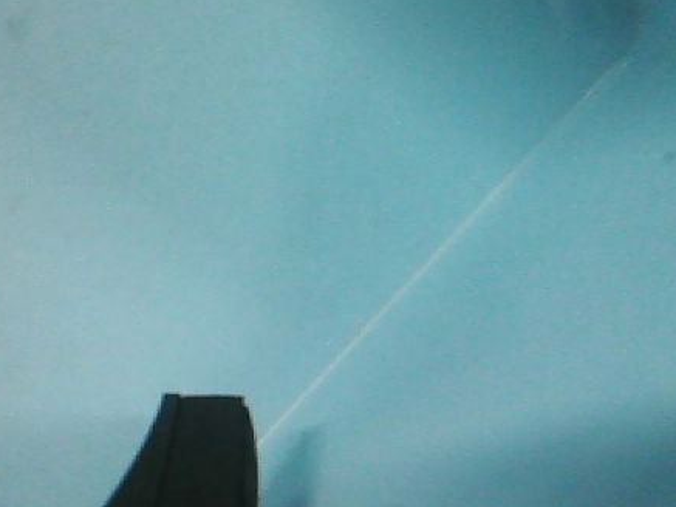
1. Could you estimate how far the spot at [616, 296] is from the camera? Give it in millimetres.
About 87 mm.
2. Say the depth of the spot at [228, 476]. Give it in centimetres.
About 8.7 cm.
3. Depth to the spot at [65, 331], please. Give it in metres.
About 0.149 m.
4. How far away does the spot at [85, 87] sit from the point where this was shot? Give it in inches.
About 5.5 in.
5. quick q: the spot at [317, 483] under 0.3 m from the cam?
Yes.
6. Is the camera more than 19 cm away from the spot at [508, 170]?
No.
